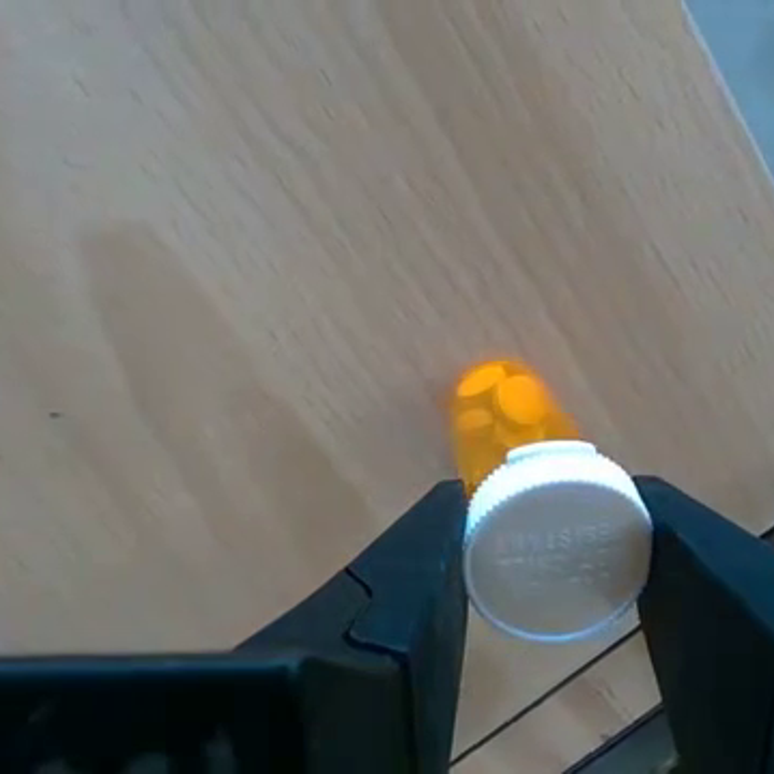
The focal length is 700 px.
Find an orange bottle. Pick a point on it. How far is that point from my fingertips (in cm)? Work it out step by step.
Where the fingertips would meet: at (555, 506), depth ≈ 10.9 cm
Orange bottle: at (504, 422), depth ≈ 13.5 cm
Forward = object depth - fingertip depth = 13.5 - 10.9 = 2.6 cm
Right of the fingertips ≈ -0.7 cm
Down from the fingertips ≈ -1.2 cm
Distance = √(forward² + right² + down²) = √(2.6² + (-0.7)² + (-1.2)²) = 2.9 cm
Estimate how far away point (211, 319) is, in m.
0.135
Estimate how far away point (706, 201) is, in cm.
15.1
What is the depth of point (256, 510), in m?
0.145
